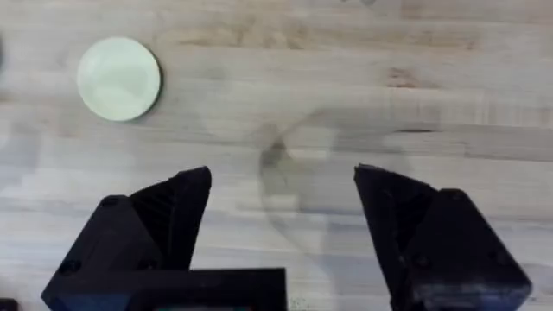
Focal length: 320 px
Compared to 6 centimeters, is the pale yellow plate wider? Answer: yep
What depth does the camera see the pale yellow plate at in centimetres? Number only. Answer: 43.4
